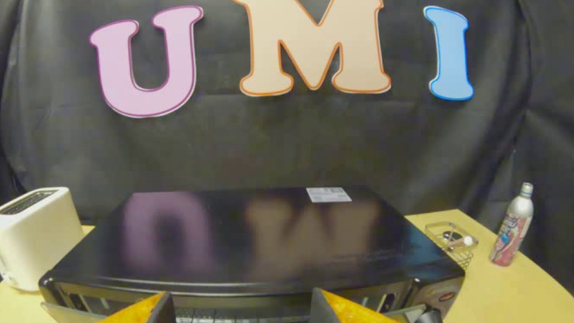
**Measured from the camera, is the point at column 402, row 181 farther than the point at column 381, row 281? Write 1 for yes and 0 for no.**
1

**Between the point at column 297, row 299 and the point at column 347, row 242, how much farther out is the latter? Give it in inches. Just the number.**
2.6

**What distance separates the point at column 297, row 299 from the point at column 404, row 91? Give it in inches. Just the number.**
24.8

